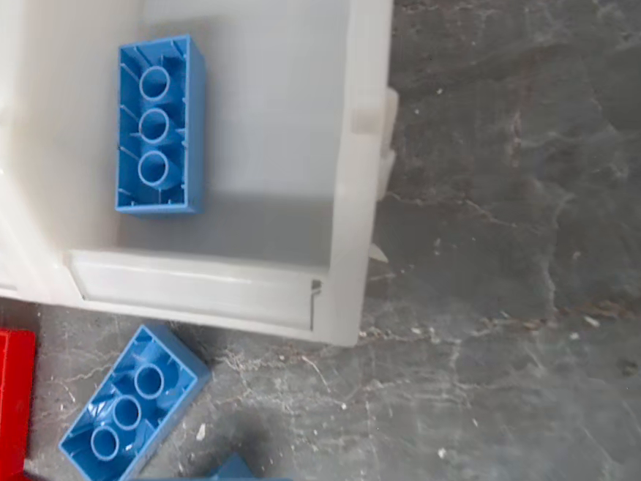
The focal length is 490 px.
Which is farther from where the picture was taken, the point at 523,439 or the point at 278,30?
the point at 278,30

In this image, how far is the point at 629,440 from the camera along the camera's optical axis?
0.622ft

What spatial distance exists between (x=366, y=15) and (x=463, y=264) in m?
0.10

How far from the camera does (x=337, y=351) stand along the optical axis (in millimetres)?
201

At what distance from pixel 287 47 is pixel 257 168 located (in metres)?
0.05

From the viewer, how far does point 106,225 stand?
7.59 inches

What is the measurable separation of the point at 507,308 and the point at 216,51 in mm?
151

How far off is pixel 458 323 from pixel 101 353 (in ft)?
0.50

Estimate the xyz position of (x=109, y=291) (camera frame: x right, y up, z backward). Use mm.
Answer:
(-80, -18, -173)

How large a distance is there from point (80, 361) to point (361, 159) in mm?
162

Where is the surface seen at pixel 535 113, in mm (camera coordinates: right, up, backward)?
(74, 42, -205)

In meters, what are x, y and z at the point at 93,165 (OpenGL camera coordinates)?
(-0.089, 0.027, -0.180)

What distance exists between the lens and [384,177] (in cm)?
13.3

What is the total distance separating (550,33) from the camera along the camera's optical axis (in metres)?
0.21

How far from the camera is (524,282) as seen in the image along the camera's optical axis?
0.20 meters

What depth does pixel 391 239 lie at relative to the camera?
204 millimetres

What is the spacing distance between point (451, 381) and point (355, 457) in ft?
0.15

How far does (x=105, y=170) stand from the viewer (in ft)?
0.62

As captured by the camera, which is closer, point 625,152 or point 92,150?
point 92,150

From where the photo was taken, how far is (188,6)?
21.7 cm
